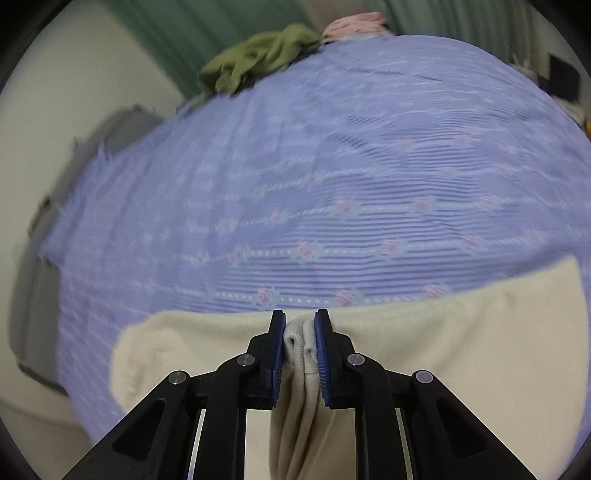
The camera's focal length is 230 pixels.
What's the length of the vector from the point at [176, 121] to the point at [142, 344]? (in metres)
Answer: 1.223 metres
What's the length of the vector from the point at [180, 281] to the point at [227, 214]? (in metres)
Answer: 0.129 metres
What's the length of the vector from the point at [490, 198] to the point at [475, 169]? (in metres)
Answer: 0.047 metres
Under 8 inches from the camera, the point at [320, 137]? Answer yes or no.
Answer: No
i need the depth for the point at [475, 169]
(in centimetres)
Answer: 21.0 centimetres
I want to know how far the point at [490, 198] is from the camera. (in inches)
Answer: 7.5 inches
